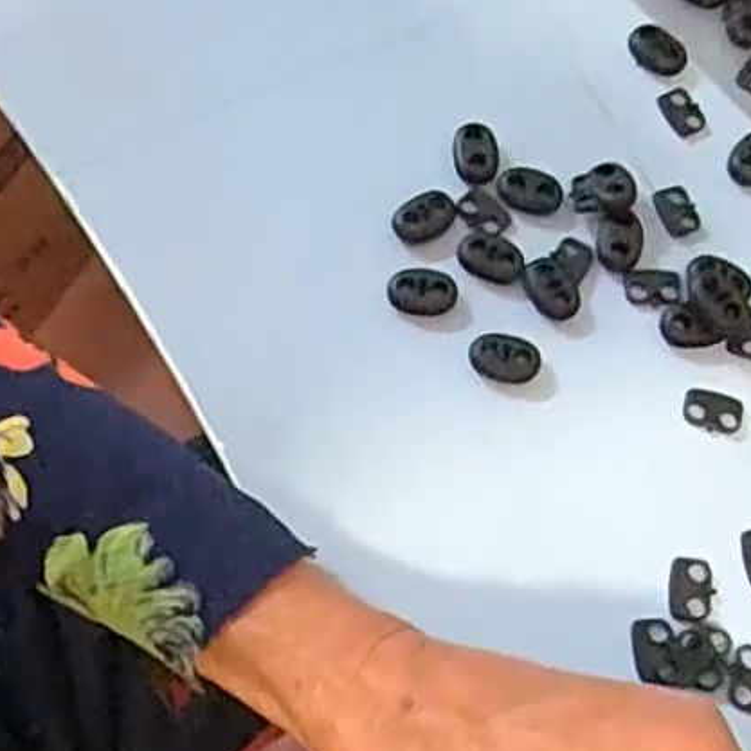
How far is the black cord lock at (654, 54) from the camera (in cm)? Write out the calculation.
Opposite edges: (630, 33), (684, 70)
Physical size ≈ 2.3 cm
Size in the image = √((684 − 630)² + (70 − 33)²) = 65 px
Focal length ≈ 1030 px
Distance from the camera = focal length × physical size ÷ size in the image = 1030 × 2.3 ÷ 65 = 36.4 cm
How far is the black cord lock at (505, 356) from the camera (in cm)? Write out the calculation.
Opposite edges: (468, 359), (542, 359)
Physical size ≈ 2.3 cm
Size in the image = 542 − 468 = 74 px
Distance from the camera = focal length × physical size ÷ size in the image = 1030 × 2.3 ÷ 74 = 32.0 cm
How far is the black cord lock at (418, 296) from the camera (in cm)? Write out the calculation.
Opposite edges: (386, 293), (458, 293)
Physical size ≈ 2.3 cm
Size in the image = 458 − 386 = 72 px
Distance from the camera = focal length × physical size ÷ size in the image = 1030 × 2.3 ÷ 72 = 32.9 cm
